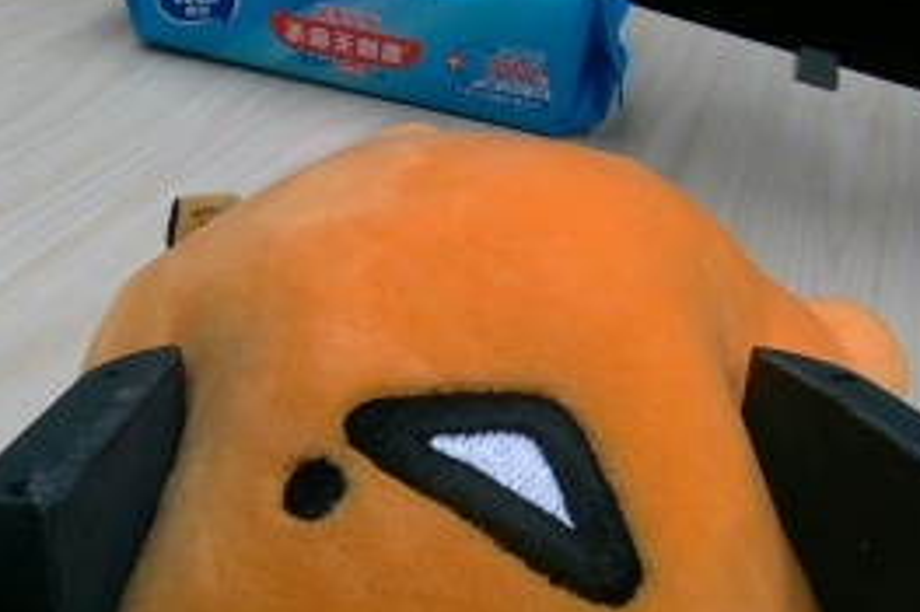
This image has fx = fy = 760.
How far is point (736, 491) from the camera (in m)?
0.078
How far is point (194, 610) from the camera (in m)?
0.072
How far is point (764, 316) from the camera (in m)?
0.106
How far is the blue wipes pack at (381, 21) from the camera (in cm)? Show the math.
Physical span ≈ 19.7 cm
Edges: (128, 1), (616, 41)
Span in the image = √((616 - 128)² + (41 - 1)²) = 490 px
Depth = focal length · physical span / span in the image = 760 · 19.7 / 490 = 30.6 cm
